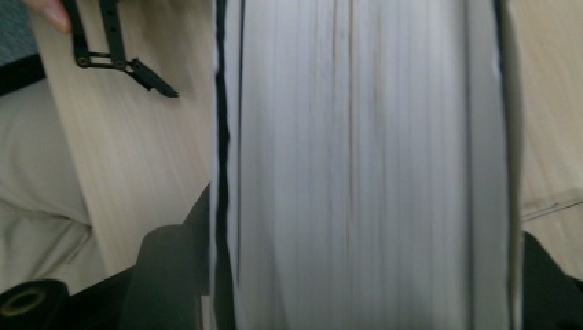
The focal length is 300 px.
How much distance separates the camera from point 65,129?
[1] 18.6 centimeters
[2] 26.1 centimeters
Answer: [2] 26.1 centimeters
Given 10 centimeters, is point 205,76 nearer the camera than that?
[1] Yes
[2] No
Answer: [2] No
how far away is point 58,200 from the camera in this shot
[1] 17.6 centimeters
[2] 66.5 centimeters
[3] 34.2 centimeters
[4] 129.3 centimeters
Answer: [3] 34.2 centimeters
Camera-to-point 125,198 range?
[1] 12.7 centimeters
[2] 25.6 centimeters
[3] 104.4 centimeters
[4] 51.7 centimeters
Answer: [2] 25.6 centimeters
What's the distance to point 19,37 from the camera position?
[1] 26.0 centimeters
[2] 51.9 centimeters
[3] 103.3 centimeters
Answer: [3] 103.3 centimeters
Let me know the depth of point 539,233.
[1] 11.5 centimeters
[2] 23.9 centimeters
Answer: [2] 23.9 centimeters
